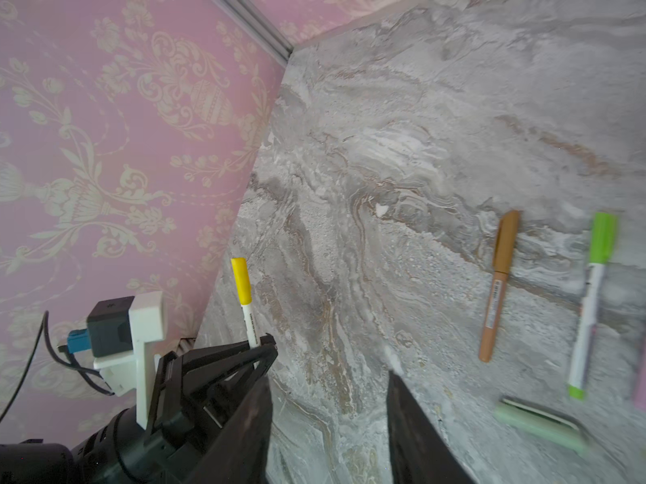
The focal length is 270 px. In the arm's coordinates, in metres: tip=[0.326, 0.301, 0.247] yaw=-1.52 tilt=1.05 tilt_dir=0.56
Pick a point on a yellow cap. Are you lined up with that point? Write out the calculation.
Yellow cap: at (236, 268)
Spot straight below the gripper: (481, 368)
Error right in the picture ≈ -0.140 m
Error up in the picture ≈ 0.078 m
Picture right, in the arm's axes = (cos(yaw), sin(yaw)) = (cos(-1.52), sin(-1.52)) = (0.051, -0.999)
Picture up, in the arm's axes = (-sin(yaw), cos(yaw)) = (0.999, 0.051)
Move = error right × picture right + error up × picture up = -0.140 × (0.051, -0.999) + 0.078 × (0.999, 0.051) = (0.071, 0.144) m
New position = tip + move = (0.326, 0.301) + (0.071, 0.144) = (0.397, 0.445) m
Distance to move = √(0.071² + 0.144²) = 0.161 m
Lined up (within 0.02 m)? 0.161 ≥ 0.02, so no
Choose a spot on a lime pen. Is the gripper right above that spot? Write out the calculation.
Lime pen: at (605, 220)
Spot straight below the gripper: (481, 368)
Error right in the picture ≈ 0.115 m
Error up in the picture ≈ 0.104 m
Picture right, in the arm's axes = (cos(yaw), sin(yaw)) = (cos(-1.52), sin(-1.52)) = (0.051, -0.999)
Picture up, in the arm's axes = (-sin(yaw), cos(yaw)) = (0.999, 0.051)
Move = error right × picture right + error up × picture up = 0.115 × (0.051, -0.999) + 0.104 × (0.999, 0.051) = (0.110, -0.110) m
New position = tip + move = (0.326, 0.301) + (0.110, -0.110) = (0.436, 0.191) m
Distance to move = √(0.110² + (-0.110)²) = 0.156 m
Lined up (within 0.02 m)? 0.156 ≥ 0.02, so no
